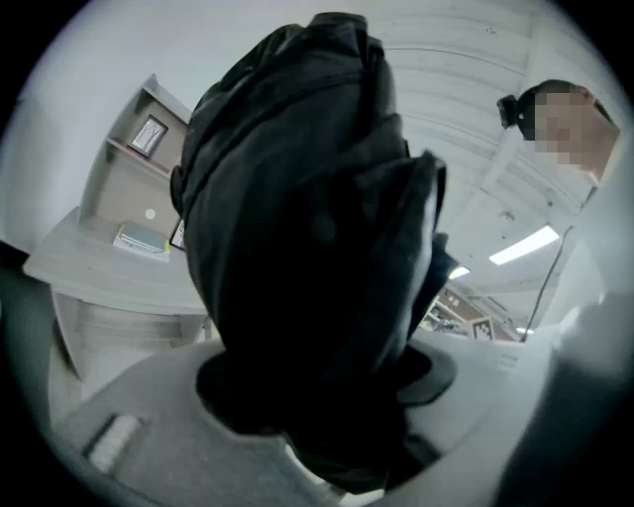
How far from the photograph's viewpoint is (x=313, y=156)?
3.01 inches

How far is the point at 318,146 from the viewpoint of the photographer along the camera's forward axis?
0.247 ft

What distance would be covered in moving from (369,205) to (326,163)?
0.109ft

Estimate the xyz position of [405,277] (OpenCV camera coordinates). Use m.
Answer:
(0.045, 0.013, 0.072)

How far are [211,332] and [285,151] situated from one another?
767mm

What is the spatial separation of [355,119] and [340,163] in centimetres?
3.9

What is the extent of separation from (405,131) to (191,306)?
2.264 metres

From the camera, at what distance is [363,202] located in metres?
0.078

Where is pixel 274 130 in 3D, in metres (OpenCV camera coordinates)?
(-0.028, -0.076, 0.076)

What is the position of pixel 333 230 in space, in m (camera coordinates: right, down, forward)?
(0.007, -0.012, 0.079)

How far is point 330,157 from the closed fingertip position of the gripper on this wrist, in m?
0.112

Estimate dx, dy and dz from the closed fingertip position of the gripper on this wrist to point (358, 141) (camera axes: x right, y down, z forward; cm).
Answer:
(1.5, -12.1, -3.3)

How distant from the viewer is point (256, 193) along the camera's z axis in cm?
7.5

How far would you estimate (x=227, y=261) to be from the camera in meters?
0.078

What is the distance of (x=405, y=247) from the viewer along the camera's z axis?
72 millimetres

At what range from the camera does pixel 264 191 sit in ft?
0.249

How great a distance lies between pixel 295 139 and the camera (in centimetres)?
7.5

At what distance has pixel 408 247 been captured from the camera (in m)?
0.072

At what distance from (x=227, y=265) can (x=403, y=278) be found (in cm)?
9.8

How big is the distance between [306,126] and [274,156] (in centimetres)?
2.8
